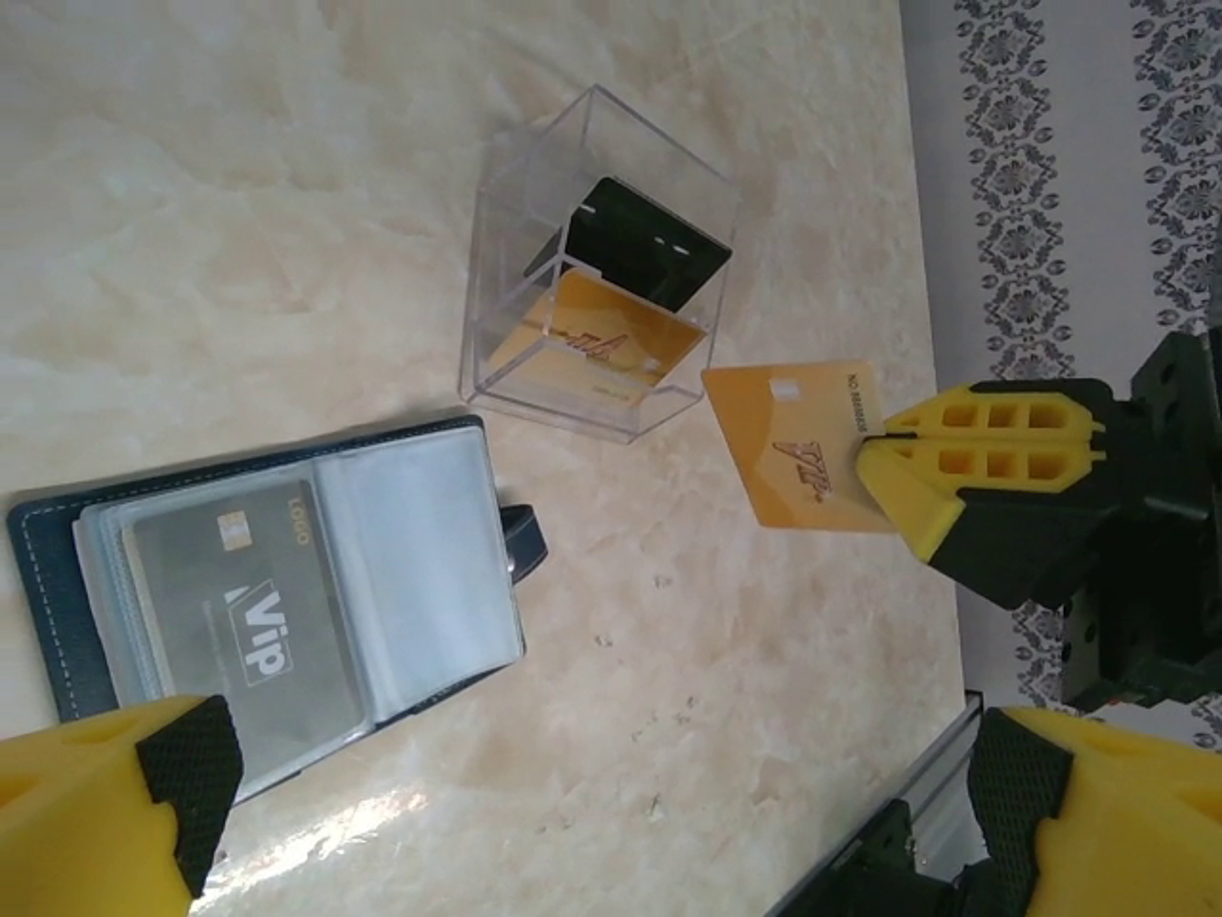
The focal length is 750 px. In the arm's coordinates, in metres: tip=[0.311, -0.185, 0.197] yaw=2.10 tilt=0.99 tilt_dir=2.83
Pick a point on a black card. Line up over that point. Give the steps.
Black card: pixel (650, 239)
Spot straight below the gripper: (144, 642)
Error right in the picture ≈ 0.165 m
Error up in the picture ≈ 0.158 m
Picture right, in the arm's axes = (cos(yaw), sin(yaw)) = (cos(2.10), sin(2.10)) = (-0.505, 0.863)
Picture up, in the arm's axes = (-sin(yaw), cos(yaw)) = (-0.863, -0.505)
Move = error right × picture right + error up × picture up = 0.165 × (-0.505, 0.863) + 0.158 × (-0.863, -0.505) = (-0.220, 0.063) m
New position = tip + move = (0.311, -0.185) + (-0.220, 0.063) = (0.091, -0.122) m
Distance to move = √((-0.220)² + 0.063²) = 0.229 m
Lined up to begin with (within 0.02 m)? 0.229 ≥ 0.02, so no
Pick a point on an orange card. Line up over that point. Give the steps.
Orange card: pixel (592, 344)
Spot straight below the gripper: (144, 642)
Error right in the picture ≈ 0.157 m
Error up in the picture ≈ 0.116 m
Picture right, in the arm's axes = (cos(yaw), sin(yaw)) = (cos(2.10), sin(2.10)) = (-0.505, 0.863)
Picture up, in the arm's axes = (-sin(yaw), cos(yaw)) = (-0.863, -0.505)
Move = error right × picture right + error up × picture up = 0.157 × (-0.505, 0.863) + 0.116 × (-0.863, -0.505) = (-0.179, 0.077) m
New position = tip + move = (0.311, -0.185) + (-0.179, 0.077) = (0.132, -0.108) m
Distance to move = √((-0.179)² + 0.077²) = 0.195 m
Lined up to begin with (within 0.02 m)? 0.195 ≥ 0.02, so no
